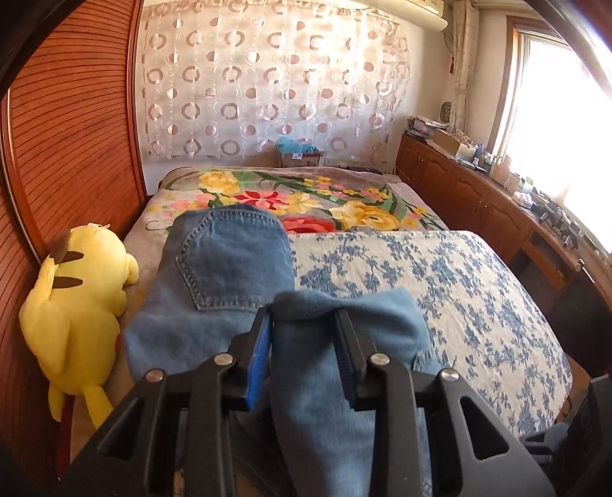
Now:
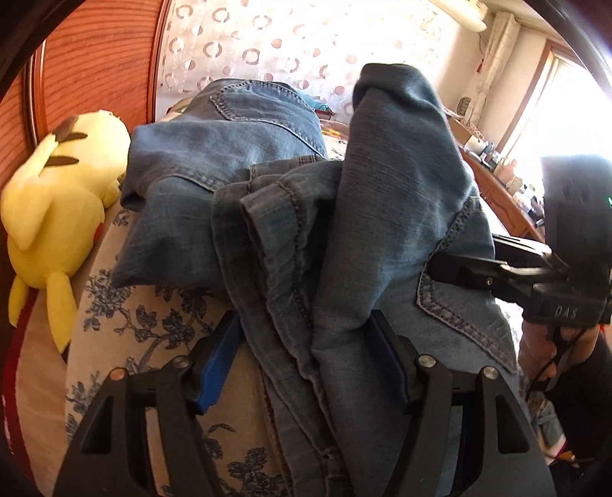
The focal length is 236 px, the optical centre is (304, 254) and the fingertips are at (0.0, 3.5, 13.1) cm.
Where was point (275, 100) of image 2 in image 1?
[237, 243]
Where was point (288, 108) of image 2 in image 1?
[250, 253]
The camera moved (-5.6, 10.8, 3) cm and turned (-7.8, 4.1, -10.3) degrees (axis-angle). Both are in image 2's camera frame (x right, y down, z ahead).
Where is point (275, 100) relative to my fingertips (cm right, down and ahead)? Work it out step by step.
Match in image 1: (237, 243)
Lens distortion: too large to triangulate
Estimated depth ≈ 19.8 cm
Right of the camera ≈ -2.9 cm
Down from the camera ≈ -15.3 cm
Offset = (right, down, depth) - fingertips = (-2.9, -15.3, 19.8) - (0.0, 3.5, 13.1) = (-2.9, -18.8, 6.7) cm
Between the fingers? no
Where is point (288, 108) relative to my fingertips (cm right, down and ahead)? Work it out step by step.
Match in image 1: (250, 253)
Lens distortion: too large to triangulate
Estimated depth ≈ 19.6 cm
Right of the camera ≈ -1.5 cm
Down from the camera ≈ -14.1 cm
Offset = (right, down, depth) - fingertips = (-1.5, -14.1, 19.6) - (0.0, 3.5, 13.1) = (-1.5, -17.6, 6.5) cm
Between the fingers? no
